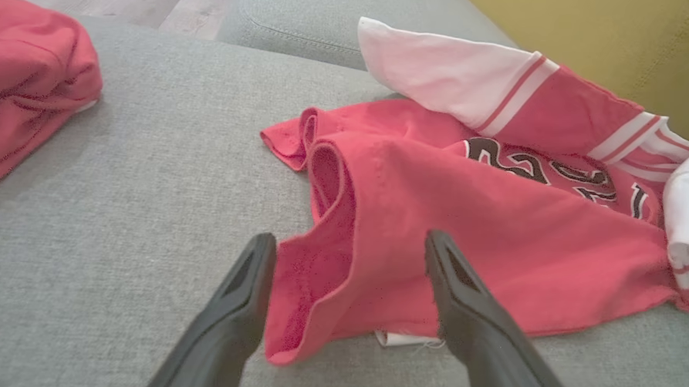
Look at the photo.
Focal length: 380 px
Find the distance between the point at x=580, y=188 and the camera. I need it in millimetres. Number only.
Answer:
256
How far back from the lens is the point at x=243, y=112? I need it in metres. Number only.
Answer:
0.255
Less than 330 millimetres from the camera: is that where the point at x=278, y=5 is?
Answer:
No
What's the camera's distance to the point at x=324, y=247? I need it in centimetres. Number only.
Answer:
13.6
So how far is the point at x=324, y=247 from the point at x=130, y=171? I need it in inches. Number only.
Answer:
4.6
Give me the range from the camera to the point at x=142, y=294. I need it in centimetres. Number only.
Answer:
14.6
